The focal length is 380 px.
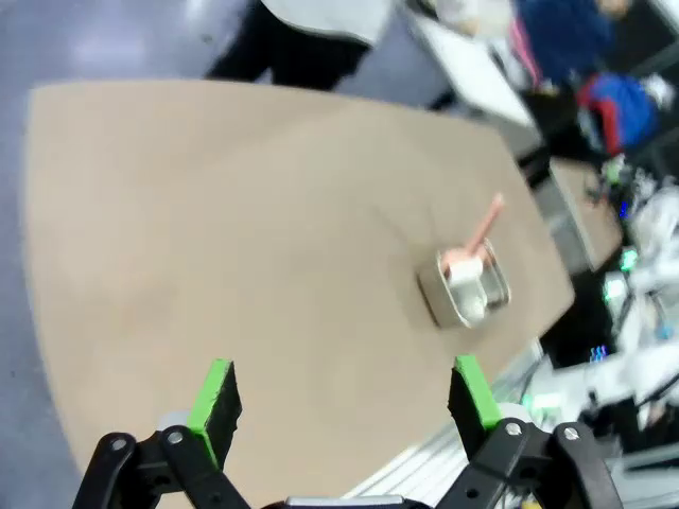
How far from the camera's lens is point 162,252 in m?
0.388

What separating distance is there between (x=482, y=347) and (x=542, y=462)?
591 millimetres

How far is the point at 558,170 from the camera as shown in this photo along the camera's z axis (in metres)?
1.725

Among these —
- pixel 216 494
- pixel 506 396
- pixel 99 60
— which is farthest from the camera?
pixel 99 60

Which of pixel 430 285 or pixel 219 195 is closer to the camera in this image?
pixel 219 195

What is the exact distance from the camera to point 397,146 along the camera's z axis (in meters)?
0.714

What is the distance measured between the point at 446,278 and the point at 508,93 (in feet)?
4.014

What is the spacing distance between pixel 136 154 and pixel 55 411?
35.76 inches

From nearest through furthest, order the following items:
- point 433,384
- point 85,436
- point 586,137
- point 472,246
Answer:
point 85,436
point 433,384
point 472,246
point 586,137

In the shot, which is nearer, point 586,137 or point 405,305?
point 405,305

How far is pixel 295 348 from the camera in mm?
439

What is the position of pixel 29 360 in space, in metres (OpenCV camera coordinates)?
(-0.899, 0.289, 0.833)

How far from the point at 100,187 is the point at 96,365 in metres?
0.195

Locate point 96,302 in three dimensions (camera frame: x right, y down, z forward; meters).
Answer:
(-0.241, 0.042, 0.328)

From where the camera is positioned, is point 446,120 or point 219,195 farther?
point 446,120

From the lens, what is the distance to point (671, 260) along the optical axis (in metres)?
1.332

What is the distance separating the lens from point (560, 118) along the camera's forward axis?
3.664 m

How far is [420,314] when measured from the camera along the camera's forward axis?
578mm

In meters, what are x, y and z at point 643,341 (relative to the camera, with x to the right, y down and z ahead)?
(1.765, 0.474, 1.705)

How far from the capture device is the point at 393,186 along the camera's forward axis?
65.8 centimetres

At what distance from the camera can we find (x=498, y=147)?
1.030 m

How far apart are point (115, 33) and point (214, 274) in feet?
5.530

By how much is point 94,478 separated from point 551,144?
3.247 m
